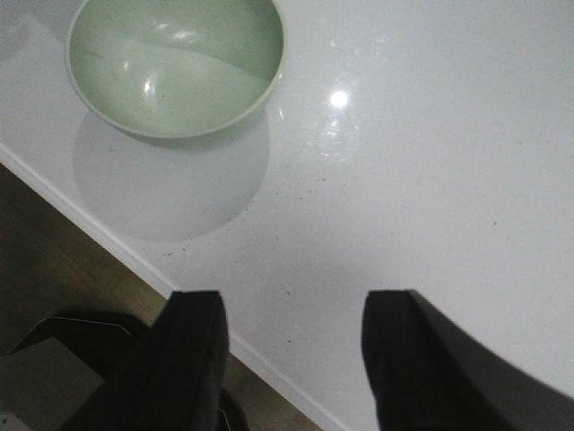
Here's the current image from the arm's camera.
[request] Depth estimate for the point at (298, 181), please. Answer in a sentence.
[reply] It's roughly 12.3 inches from the lens.
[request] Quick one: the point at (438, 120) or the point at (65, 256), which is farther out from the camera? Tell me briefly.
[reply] The point at (65, 256), by depth.
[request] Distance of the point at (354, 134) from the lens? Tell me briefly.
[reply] Roughly 12.8 inches from the viewpoint.
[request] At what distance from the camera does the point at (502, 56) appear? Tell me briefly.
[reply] Looks like 13.8 inches.
